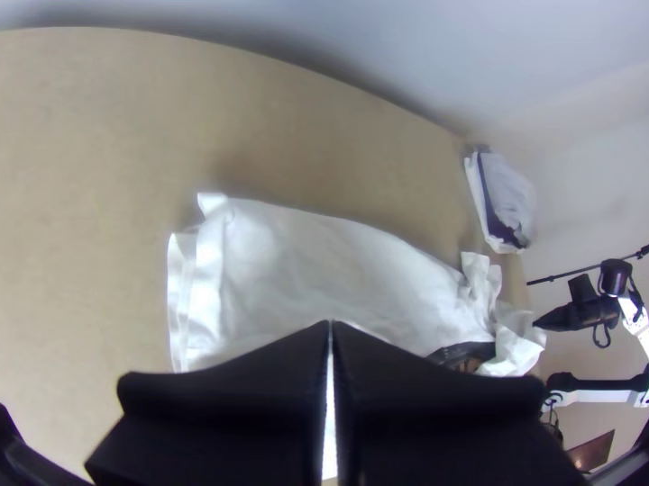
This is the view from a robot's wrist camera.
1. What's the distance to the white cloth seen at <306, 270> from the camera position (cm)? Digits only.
27.0
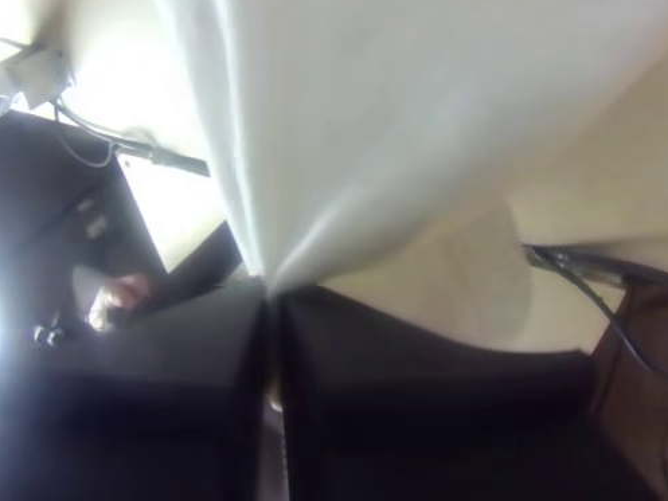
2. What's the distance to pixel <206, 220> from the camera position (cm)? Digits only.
46.3
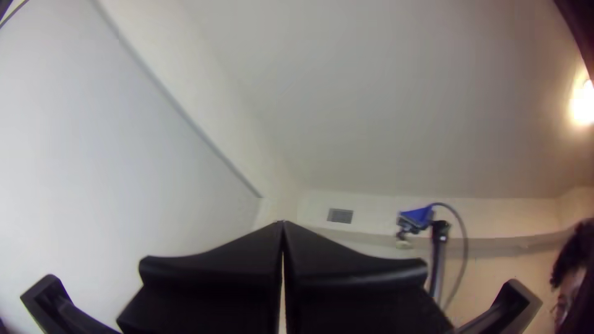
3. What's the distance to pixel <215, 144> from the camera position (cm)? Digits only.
108.7
